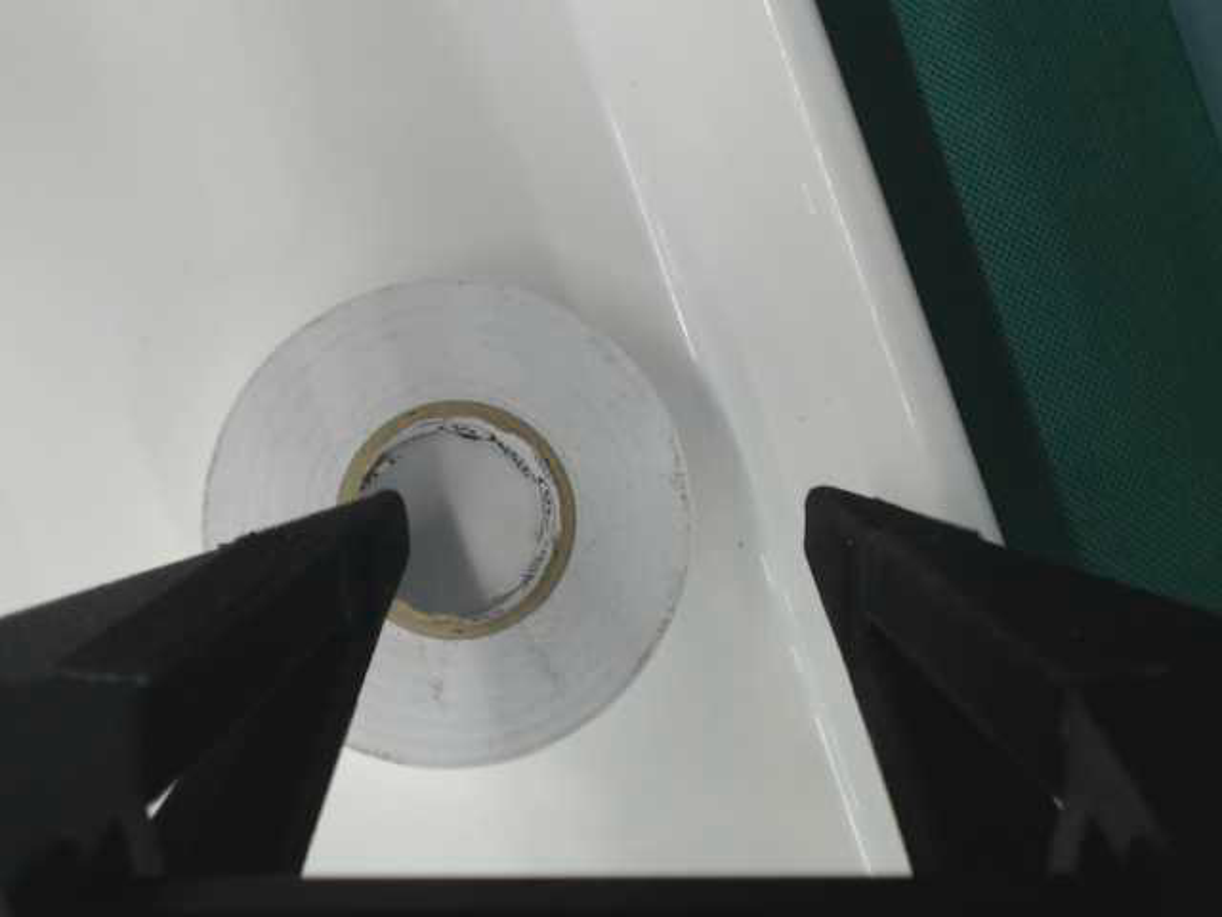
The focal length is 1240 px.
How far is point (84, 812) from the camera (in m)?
0.08
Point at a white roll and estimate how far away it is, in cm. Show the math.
Pixel: (524, 440)
Edge pixels: (323, 315), (602, 706)
Apparent size = sqrt((602 - 323)^2 + (706 - 315)^2) = 480 px
Physical size: about 7.5 cm
Depth = focal length * physical size / apparent size = 1240 * 7.5 / 480 = 19.4 cm
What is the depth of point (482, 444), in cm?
20.5
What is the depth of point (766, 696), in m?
0.22
